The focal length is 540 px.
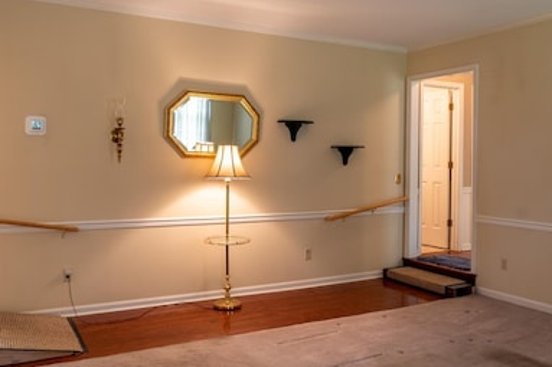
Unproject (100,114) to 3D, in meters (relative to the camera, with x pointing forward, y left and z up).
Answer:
(4.44, 1.43, 0.57)

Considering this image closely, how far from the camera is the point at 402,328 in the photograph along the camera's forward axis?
4.13 m

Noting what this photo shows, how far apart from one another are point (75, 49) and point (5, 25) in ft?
1.68

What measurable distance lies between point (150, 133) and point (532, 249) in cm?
347

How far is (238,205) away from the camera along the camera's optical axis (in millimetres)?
5053

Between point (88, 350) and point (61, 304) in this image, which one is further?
point (61, 304)

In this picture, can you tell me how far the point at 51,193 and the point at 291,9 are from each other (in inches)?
95.7

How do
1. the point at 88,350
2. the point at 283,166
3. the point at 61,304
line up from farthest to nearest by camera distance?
the point at 283,166 → the point at 61,304 → the point at 88,350

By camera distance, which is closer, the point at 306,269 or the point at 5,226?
the point at 5,226

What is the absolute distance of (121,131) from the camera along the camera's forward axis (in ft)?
14.7

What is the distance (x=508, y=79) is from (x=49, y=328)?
14.1 feet

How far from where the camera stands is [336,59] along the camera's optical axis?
18.0 feet

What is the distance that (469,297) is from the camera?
16.6ft

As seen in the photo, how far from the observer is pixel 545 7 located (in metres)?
4.24

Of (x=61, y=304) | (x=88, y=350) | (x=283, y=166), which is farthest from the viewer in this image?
(x=283, y=166)

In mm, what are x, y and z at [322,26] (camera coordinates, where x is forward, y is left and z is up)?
(5005, -438, 1487)

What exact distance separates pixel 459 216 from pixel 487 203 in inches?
73.2

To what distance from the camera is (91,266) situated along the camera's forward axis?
176 inches

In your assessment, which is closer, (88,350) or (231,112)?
(88,350)

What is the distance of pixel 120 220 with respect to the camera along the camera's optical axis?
179 inches

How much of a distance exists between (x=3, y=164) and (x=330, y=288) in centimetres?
312

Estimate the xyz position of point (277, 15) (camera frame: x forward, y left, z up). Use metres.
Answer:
(4.60, -0.01, 1.46)

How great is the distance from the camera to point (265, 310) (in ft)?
15.2
